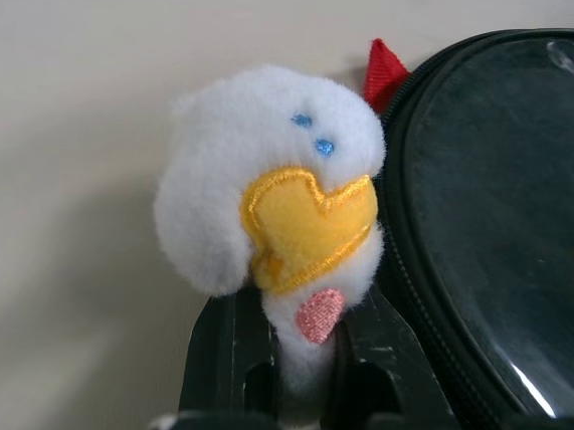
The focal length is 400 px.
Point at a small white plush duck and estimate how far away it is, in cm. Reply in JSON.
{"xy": [271, 202], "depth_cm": 6.4}
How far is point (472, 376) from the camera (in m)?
0.083
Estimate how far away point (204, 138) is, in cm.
6.7
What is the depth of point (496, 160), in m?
0.126
